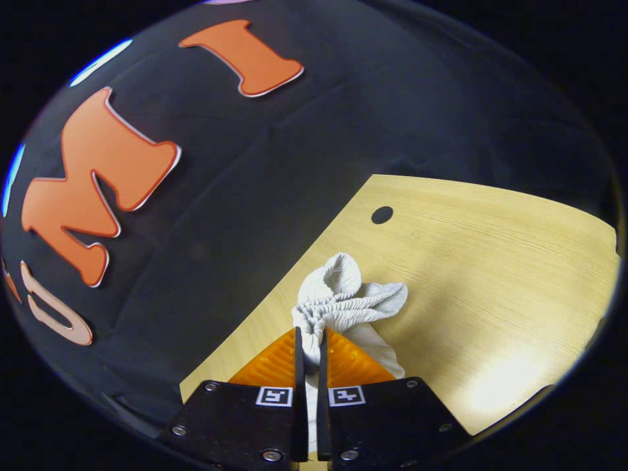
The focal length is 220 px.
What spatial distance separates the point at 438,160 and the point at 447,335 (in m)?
0.571

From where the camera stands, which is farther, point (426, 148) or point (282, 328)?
point (426, 148)

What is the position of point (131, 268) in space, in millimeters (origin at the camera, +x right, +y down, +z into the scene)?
(-352, 70, 285)

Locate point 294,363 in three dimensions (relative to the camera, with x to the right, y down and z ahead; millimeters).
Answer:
(-10, 77, 91)

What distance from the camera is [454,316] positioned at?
8.20 inches

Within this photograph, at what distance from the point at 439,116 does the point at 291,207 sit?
1.743ft

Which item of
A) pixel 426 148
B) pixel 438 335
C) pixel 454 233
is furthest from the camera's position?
pixel 426 148

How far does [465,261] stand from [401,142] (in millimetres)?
451

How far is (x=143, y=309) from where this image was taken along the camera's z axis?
1.055 ft

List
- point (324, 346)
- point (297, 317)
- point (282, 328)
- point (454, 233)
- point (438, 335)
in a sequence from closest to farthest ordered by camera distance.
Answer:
point (324, 346), point (297, 317), point (438, 335), point (454, 233), point (282, 328)

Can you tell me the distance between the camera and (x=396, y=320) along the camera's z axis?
0.263 m

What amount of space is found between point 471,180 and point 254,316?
2.660ft

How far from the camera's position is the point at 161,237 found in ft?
1.016

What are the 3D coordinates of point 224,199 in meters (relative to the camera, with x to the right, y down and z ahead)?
(-0.168, -0.077, 0.362)

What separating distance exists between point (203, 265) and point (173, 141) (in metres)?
0.282

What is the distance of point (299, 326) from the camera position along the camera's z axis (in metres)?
0.137

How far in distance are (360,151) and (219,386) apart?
587mm

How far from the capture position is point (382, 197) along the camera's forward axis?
1.641ft

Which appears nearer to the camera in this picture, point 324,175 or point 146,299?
point 146,299

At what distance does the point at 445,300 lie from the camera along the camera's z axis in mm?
235

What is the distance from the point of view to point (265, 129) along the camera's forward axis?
0.348 meters

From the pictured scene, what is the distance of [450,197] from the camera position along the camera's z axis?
0.357m
